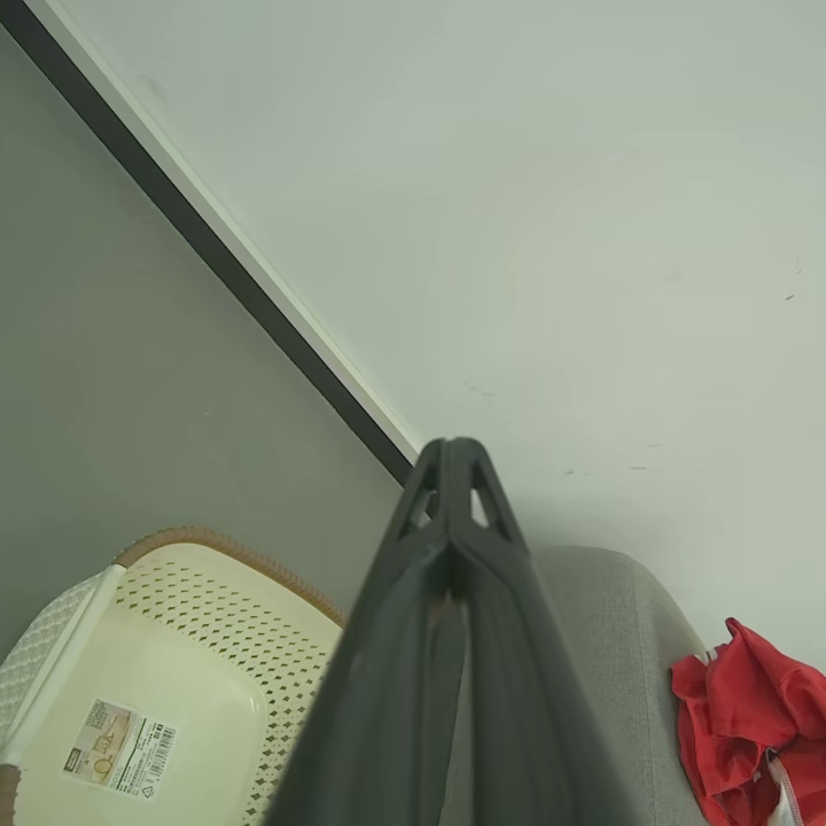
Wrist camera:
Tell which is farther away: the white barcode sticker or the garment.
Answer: The garment.
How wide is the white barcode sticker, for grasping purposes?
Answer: 8.1 cm.
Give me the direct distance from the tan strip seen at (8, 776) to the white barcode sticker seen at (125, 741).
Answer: 21.0 cm.
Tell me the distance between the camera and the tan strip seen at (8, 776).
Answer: 28.0 cm.
